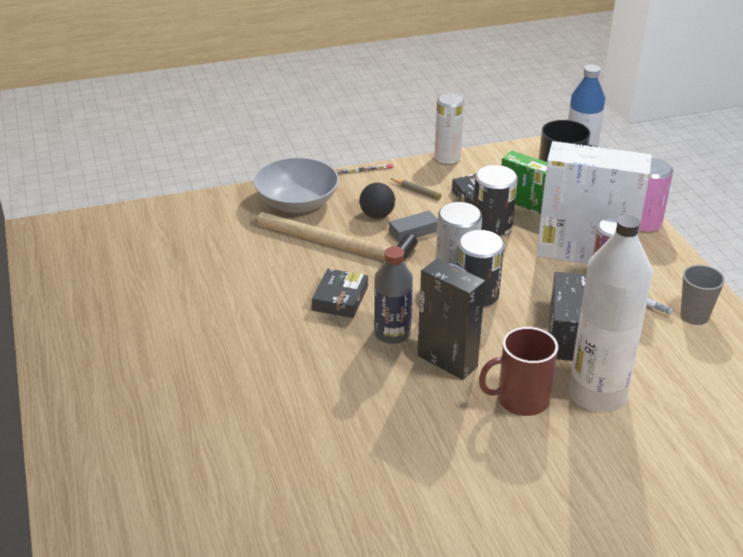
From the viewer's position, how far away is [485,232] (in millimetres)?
1795

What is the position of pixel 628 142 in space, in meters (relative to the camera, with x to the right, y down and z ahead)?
(0.933, -0.495, 3.992)

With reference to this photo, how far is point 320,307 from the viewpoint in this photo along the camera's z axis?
1.79 metres

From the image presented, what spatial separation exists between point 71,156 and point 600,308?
2789mm

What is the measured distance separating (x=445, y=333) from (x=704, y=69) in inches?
109.83

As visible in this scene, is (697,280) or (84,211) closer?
(697,280)

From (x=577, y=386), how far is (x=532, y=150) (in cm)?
73.1

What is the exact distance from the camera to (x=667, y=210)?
3640 millimetres

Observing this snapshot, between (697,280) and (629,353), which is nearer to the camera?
(629,353)

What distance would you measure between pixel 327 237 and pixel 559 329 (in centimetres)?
47.3

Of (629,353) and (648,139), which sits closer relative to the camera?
(629,353)

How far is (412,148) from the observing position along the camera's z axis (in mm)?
3947

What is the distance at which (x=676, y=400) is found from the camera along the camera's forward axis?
164.1 centimetres

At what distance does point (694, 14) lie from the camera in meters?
3.90

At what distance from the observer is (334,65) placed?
14.674ft

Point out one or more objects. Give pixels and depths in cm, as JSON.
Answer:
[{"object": "bottle", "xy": [393, 298], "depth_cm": 168.5}, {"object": "box", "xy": [450, 317], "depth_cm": 162.2}]

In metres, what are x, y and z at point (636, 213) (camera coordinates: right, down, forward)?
(0.441, -0.107, 1.828)

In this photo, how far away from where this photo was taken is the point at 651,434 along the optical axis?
1.58m
